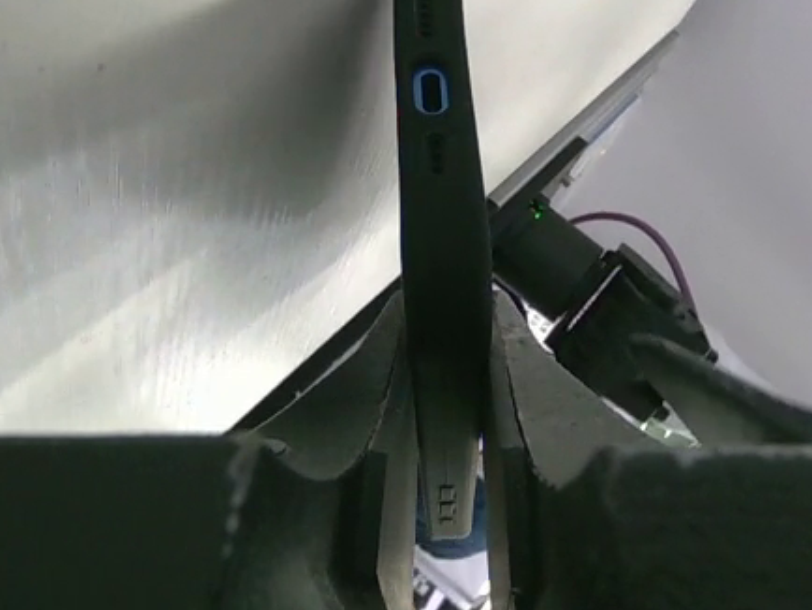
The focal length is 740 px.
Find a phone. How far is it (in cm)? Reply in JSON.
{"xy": [442, 188], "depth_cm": 10.7}
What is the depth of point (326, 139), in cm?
16.1
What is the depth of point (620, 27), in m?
0.392
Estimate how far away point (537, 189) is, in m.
0.506
